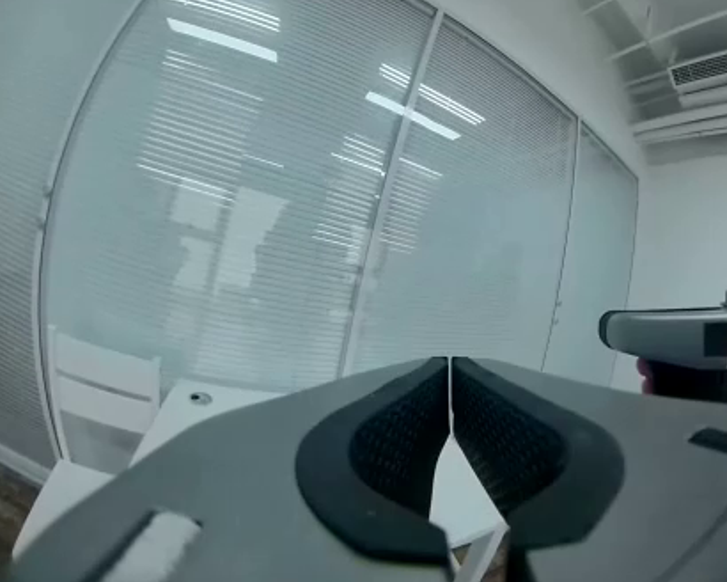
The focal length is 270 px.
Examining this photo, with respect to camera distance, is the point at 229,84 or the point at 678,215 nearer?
the point at 229,84

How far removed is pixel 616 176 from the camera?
121.7 centimetres

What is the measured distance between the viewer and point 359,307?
0.909 metres

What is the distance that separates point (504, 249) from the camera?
1049mm

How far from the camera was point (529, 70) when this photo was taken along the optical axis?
879 millimetres

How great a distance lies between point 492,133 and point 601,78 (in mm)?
1433

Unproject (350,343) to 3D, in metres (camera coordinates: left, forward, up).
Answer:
(0.046, 0.924, -0.173)

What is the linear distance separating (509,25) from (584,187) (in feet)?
3.459

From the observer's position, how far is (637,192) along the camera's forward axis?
1336mm

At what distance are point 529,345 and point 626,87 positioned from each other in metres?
2.441

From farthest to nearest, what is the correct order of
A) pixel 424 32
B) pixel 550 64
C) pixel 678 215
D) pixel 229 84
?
pixel 678 215 > pixel 550 64 > pixel 424 32 > pixel 229 84

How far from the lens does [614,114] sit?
1.122 meters

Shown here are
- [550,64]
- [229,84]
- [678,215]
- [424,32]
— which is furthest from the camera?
[678,215]

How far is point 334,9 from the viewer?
2.214ft

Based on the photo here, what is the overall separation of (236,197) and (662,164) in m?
2.959

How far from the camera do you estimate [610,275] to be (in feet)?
4.401

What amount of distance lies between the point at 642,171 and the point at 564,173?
1.331 meters

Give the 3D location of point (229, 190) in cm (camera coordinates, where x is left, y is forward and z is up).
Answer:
(41.4, 76.8, 27.8)

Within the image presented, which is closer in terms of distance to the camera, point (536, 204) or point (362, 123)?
point (362, 123)

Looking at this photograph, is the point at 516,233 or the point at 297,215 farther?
the point at 516,233

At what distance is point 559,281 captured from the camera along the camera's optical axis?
118.3 cm

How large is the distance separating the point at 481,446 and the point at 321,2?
48.93 inches

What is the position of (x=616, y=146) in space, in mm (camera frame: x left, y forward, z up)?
(-1792, 1171, 992)
